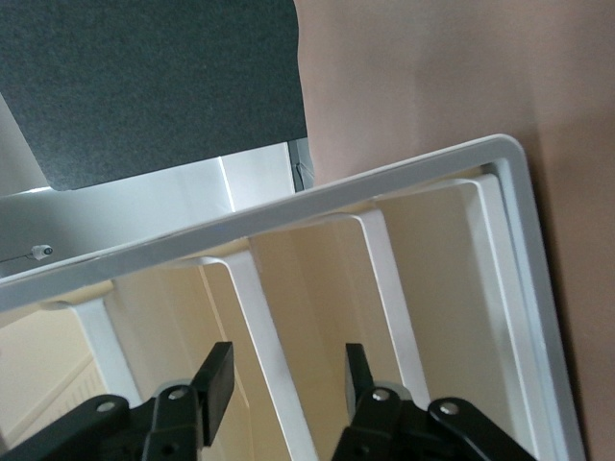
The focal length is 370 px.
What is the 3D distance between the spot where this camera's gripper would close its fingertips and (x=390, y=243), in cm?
7.9

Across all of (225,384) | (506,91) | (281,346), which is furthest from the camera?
(506,91)

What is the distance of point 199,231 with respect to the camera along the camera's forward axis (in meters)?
0.162

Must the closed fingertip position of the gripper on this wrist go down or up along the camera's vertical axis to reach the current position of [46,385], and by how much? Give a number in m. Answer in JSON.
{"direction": "down", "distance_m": 0.025}

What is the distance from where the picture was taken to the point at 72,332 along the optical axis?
253 mm

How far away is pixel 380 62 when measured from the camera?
12.87 inches

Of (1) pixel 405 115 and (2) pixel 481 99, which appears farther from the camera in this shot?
(1) pixel 405 115

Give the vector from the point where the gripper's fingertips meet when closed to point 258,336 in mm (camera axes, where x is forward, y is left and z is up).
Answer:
(8, 14, 15)

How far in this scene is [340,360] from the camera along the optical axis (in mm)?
415

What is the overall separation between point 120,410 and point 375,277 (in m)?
0.122

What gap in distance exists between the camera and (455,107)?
24.6 cm

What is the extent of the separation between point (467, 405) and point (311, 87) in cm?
49.6

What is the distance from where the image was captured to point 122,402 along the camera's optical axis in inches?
4.31

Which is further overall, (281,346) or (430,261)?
(430,261)

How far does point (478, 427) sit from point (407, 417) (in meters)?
0.020

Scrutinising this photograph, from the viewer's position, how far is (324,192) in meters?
0.171

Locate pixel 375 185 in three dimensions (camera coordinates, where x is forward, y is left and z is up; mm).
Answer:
(176, -30, 23)

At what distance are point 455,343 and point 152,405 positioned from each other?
0.224 meters

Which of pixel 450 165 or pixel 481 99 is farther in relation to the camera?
pixel 481 99

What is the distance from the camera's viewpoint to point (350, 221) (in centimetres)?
18.9

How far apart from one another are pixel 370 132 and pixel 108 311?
0.303 metres

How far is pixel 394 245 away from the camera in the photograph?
0.190 metres

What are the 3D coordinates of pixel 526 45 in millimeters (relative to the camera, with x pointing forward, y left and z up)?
(183, -107, 94)

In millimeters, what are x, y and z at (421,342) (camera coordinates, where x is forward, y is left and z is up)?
(196, -59, -57)

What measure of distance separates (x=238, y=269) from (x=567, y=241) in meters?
0.166

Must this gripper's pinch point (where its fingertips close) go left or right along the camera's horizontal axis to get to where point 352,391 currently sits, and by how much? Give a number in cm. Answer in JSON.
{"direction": "right", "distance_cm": 2.5}

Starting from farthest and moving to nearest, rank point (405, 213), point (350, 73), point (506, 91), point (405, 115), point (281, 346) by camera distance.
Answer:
point (350, 73) > point (405, 115) > point (405, 213) > point (506, 91) > point (281, 346)
